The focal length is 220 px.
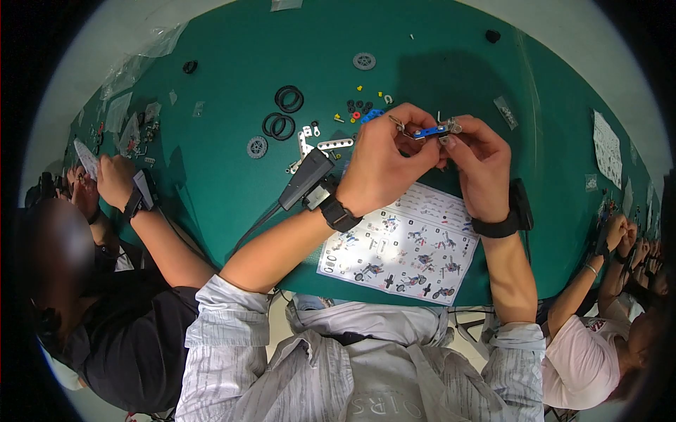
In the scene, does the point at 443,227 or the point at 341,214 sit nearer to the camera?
the point at 341,214

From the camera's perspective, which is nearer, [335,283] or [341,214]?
[341,214]

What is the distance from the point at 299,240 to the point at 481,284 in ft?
1.004

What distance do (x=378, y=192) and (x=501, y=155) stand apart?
14.9 centimetres

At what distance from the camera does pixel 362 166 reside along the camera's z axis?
0.677 feet

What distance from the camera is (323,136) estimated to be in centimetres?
28.7

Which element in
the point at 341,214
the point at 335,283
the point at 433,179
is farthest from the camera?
the point at 335,283

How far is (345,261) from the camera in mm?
316

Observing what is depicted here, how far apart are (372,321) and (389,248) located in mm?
185

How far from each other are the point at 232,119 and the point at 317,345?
1.327 ft

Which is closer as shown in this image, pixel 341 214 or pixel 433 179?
pixel 341 214

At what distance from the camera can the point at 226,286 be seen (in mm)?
245

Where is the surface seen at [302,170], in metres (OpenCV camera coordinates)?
(-0.049, -0.056, 0.214)

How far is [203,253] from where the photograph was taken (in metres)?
0.325

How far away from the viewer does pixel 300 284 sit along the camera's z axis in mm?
338

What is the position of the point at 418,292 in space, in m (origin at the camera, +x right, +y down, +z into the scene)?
(0.108, 0.107, 0.320)

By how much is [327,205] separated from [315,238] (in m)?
0.046

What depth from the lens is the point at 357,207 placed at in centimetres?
22.4

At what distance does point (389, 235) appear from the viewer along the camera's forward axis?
303 millimetres

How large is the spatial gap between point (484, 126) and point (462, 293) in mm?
260

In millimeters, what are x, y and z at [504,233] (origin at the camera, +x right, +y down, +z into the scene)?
(194, 10, 223)

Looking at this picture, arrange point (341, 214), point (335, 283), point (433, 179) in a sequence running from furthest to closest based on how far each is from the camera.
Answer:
point (335, 283), point (433, 179), point (341, 214)

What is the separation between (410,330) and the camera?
0.405m
